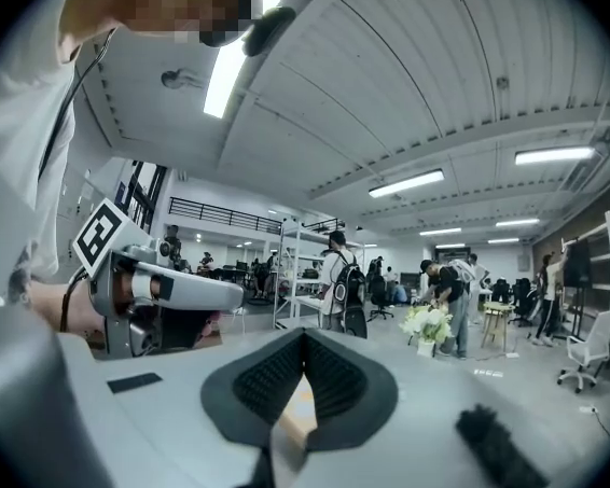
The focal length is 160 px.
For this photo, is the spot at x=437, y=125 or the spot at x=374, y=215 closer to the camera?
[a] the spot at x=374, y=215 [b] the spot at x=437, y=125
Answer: b
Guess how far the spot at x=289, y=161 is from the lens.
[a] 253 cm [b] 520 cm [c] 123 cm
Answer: a
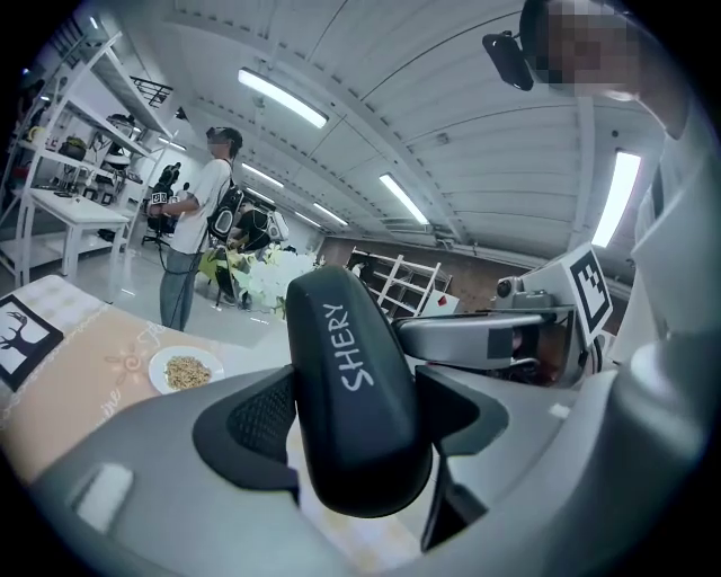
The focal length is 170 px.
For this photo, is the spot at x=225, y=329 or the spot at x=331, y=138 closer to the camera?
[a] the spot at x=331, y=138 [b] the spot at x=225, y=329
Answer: b
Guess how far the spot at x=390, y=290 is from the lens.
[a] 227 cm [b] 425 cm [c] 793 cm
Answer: b
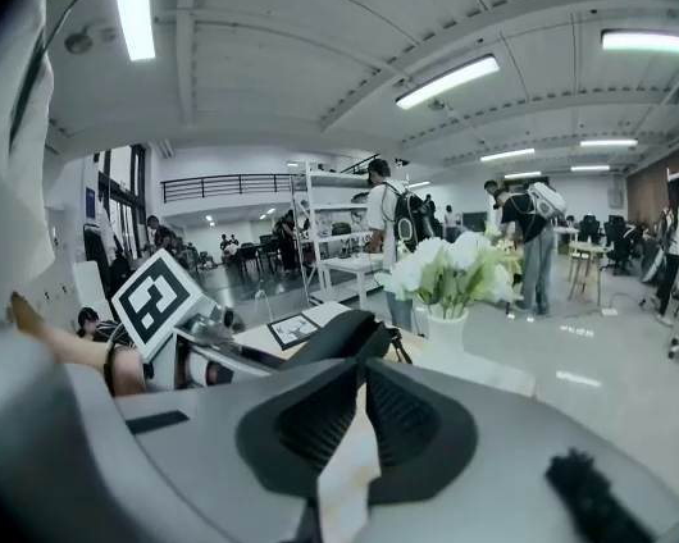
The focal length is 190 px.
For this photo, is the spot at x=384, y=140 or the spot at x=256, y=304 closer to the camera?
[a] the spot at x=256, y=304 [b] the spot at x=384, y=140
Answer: a
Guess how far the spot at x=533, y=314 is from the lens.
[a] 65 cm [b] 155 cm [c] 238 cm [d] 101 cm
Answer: b
